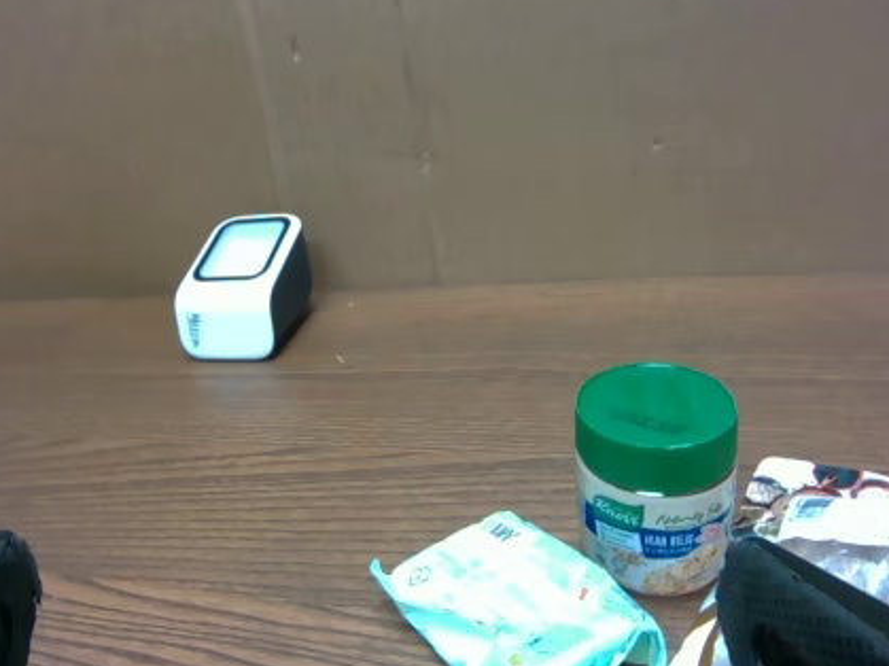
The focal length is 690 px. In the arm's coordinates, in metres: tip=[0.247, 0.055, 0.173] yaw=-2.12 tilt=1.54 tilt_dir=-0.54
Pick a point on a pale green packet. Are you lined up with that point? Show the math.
Pale green packet: pixel (518, 609)
Going straight down, the gripper lands: below the picture
Offset right in the picture ≈ 0.027 m
Offset up in the picture ≈ 0.129 m
Picture right, in the arm's axes = (cos(yaw), sin(yaw)) = (cos(-2.12), sin(-2.12)) = (-0.522, -0.853)
Picture up, in the arm's axes = (-sin(yaw), cos(yaw)) = (0.853, -0.522)
Move = offset right × picture right + offset up × picture up = 0.027 × (-0.522, -0.853) + 0.129 × (0.853, -0.522) = (0.096, -0.090) m
Target = tip + move = (0.247, 0.055) + (0.096, -0.090) = (0.343, -0.035) m
Length of the move = √(0.096² + (-0.090)²) = 0.132 m
Lined up (within 0.02 m)? 0.132 ≥ 0.02, so no
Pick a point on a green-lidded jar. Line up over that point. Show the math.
Green-lidded jar: pixel (656, 437)
Going straight down, the gripper lands: below the picture
Offset right in the picture ≈ 0.090 m
Offset up in the picture ≈ 0.156 m
Picture right, in the arm's axes = (cos(yaw), sin(yaw)) = (cos(-2.12), sin(-2.12)) = (-0.522, -0.853)
Picture up, in the arm's axes = (-sin(yaw), cos(yaw)) = (0.853, -0.522)
Move = offset right × picture right + offset up × picture up = 0.090 × (-0.522, -0.853) + 0.156 × (0.853, -0.522) = (0.086, -0.158) m
Target = tip + move = (0.247, 0.055) + (0.086, -0.158) = (0.333, -0.103) m
Length of the move = √(0.086² + (-0.158)²) = 0.180 m
Already lined up (within 0.02 m)? 0.180 ≥ 0.02, so no
